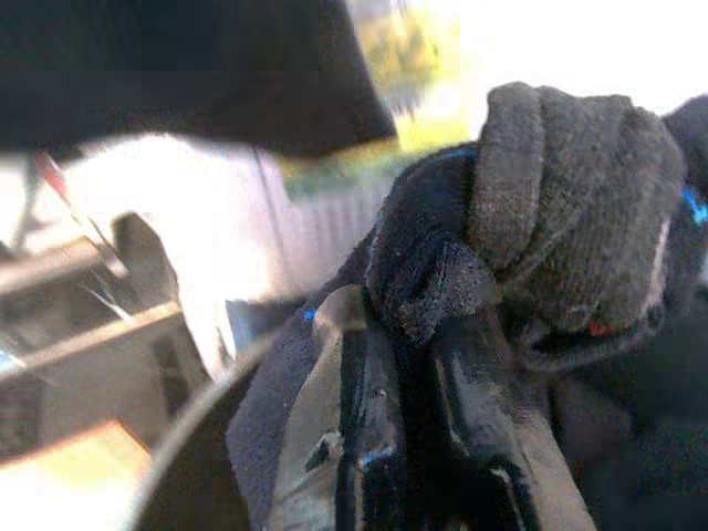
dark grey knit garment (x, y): x=564, y=188
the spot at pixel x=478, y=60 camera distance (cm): 18
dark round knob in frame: 0.
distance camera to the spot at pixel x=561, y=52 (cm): 19
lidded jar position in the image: Can't see any lidded jar.
